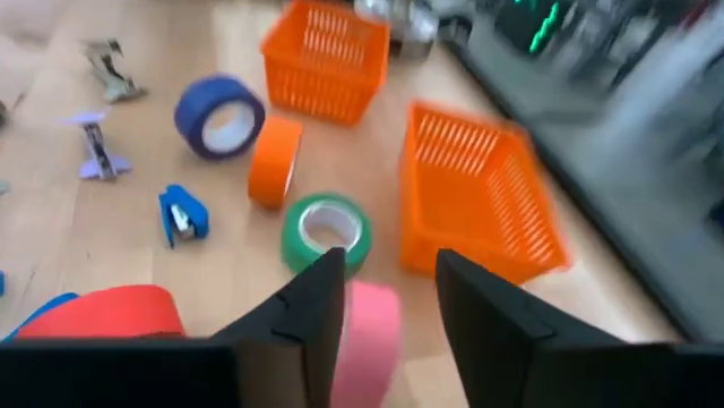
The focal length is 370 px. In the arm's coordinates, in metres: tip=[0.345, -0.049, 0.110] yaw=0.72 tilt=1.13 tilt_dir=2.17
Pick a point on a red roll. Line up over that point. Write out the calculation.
Red roll: at (102, 312)
Going straight down, the gripper lands at: (342, 361)
Error right in the picture ≈ -0.099 m
Error up in the picture ≈ 0.006 m
Picture right, in the arm's axes = (cos(yaw), sin(yaw)) = (cos(0.72), sin(0.72)) = (0.752, 0.659)
Picture up, in the arm's axes = (-sin(yaw), cos(yaw)) = (-0.659, 0.752)
Move = error right * picture right + error up * picture up = -0.099 * (0.752, 0.659) + 0.006 * (-0.659, 0.752) = (-0.078, -0.061) m
New position = tip + move = (0.345, -0.049) + (-0.078, -0.061) = (0.267, -0.110) m
Distance to move = sqrt((-0.078)^2 + (-0.061)^2) = 0.099 m
Lined up before the move (within 0.02 m)? 0.099 >= 0.02, so no
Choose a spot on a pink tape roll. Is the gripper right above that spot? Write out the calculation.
Pink tape roll: at (373, 329)
Going straight down, the gripper lands at: (342, 361)
Error right in the picture ≈ 0.013 m
Error up in the picture ≈ 0.014 m
Picture right, in the arm's axes = (cos(yaw), sin(yaw)) = (cos(0.72), sin(0.72)) = (0.752, 0.659)
Picture up, in the arm's axes = (-sin(yaw), cos(yaw)) = (-0.659, 0.752)
Move = error right * picture right + error up * picture up = 0.013 * (0.752, 0.659) + 0.014 * (-0.659, 0.752) = (0.001, 0.019) m
New position = tip + move = (0.345, -0.049) + (0.001, 0.019) = (0.346, -0.030) m
Distance to move = sqrt(0.001^2 + 0.019^2) = 0.019 m
Lined up (within 0.02 m)? 0.019 < 0.02, so yes
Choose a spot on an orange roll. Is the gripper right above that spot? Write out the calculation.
Orange roll: at (275, 161)
Going straight down, the gripper lands at: (342, 361)
Error right in the picture ≈ -0.049 m
Error up in the picture ≈ 0.123 m
Picture right, in the arm's axes = (cos(yaw), sin(yaw)) = (cos(0.72), sin(0.72)) = (0.752, 0.659)
Picture up, in the arm's axes = (-sin(yaw), cos(yaw)) = (-0.659, 0.752)
Move = error right * picture right + error up * picture up = -0.049 * (0.752, 0.659) + 0.123 * (-0.659, 0.752) = (-0.118, 0.060) m
New position = tip + move = (0.345, -0.049) + (-0.118, 0.060) = (0.227, 0.011) m
Distance to move = sqrt((-0.118)^2 + 0.060^2) = 0.132 m
Lined up (within 0.02 m)? 0.132 >= 0.02, so no
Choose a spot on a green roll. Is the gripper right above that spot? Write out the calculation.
Green roll: at (326, 230)
Going straight down, the gripper lands at: (342, 361)
Error right in the picture ≈ -0.006 m
Error up in the picture ≈ 0.113 m
Picture right, in the arm's axes = (cos(yaw), sin(yaw)) = (cos(0.72), sin(0.72)) = (0.752, 0.659)
Picture up, in the arm's axes = (-sin(yaw), cos(yaw)) = (-0.659, 0.752)
Move = error right * picture right + error up * picture up = -0.006 * (0.752, 0.659) + 0.113 * (-0.659, 0.752) = (-0.079, 0.081) m
New position = tip + move = (0.345, -0.049) + (-0.079, 0.081) = (0.266, 0.032) m
Distance to move = sqrt((-0.079)^2 + 0.081^2) = 0.113 m
Lined up (within 0.02 m)? 0.113 >= 0.02, so no
